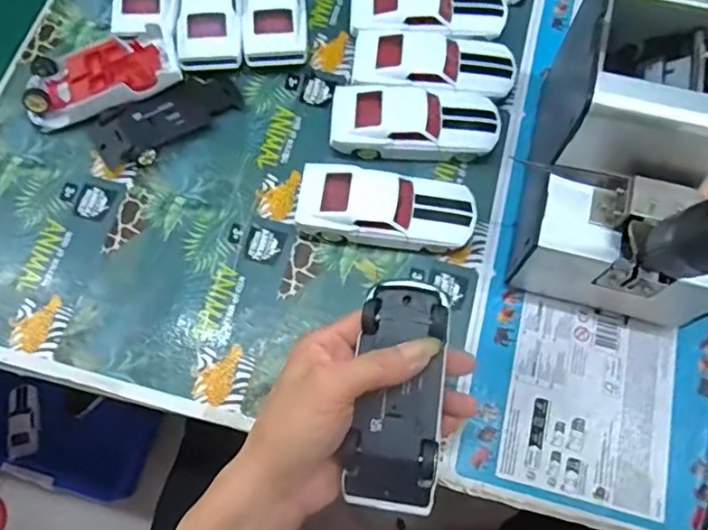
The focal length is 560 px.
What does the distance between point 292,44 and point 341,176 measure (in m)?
0.13

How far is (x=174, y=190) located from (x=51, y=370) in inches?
6.28

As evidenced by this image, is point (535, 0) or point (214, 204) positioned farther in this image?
point (535, 0)

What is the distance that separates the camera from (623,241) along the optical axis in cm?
34.1

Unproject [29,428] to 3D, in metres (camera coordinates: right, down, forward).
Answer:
(-0.623, 0.314, 1.075)

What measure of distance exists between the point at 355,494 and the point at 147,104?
0.34 m

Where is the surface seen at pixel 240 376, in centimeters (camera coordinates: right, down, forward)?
(-8.0, 7.9, 39.6)

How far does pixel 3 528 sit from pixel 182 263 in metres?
0.96

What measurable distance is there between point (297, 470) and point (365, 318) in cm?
9.3

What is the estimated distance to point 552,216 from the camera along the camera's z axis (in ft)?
1.15

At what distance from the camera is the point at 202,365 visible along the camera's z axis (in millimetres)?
397

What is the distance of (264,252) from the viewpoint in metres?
0.43

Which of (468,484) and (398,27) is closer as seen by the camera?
(468,484)

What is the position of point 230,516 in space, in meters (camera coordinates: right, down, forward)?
(-0.067, 0.135, 0.302)

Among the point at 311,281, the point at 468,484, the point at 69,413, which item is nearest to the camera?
the point at 468,484

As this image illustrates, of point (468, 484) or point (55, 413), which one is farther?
point (55, 413)

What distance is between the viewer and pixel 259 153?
1.492 feet

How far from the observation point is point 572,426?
0.38 m

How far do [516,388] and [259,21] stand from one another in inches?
13.89

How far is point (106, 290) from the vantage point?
420 millimetres

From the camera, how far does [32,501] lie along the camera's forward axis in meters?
1.07

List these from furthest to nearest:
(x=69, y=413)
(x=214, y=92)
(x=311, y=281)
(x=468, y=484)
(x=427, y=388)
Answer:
(x=69, y=413), (x=214, y=92), (x=311, y=281), (x=468, y=484), (x=427, y=388)

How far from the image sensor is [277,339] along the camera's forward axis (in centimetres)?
40.5
